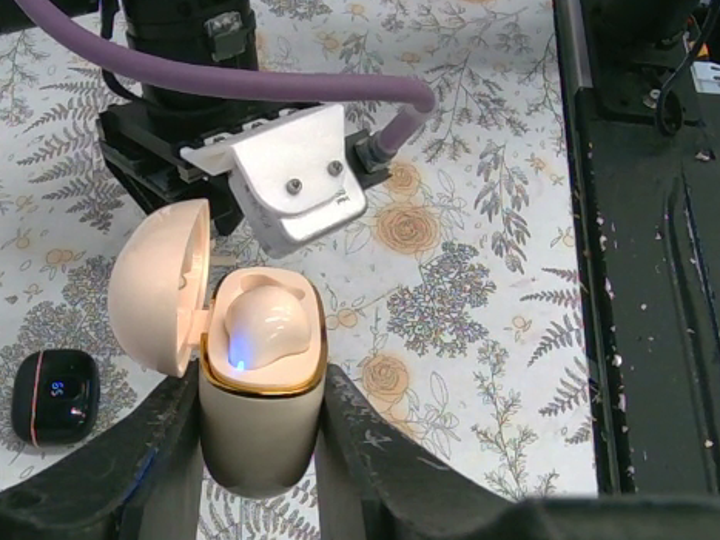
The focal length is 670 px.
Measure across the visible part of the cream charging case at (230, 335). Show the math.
True size ≈ 5.1 cm
Edge pixels: (147, 218), (312, 451)
Size in the image = √((312 − 147)² + (451 − 218)²) = 286 px
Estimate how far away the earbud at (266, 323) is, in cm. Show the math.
True size ≈ 1.4 cm
Edge pixels: (228, 338), (304, 310)
Size in the image = √((304 − 228)² + (338 − 310)²) = 81 px
Distance = focal length × true size ÷ size in the image = 670 × 1.4 ÷ 81 = 11.6 cm
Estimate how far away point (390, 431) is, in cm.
10.2
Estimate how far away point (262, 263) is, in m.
0.413
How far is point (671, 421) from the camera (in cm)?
36.2
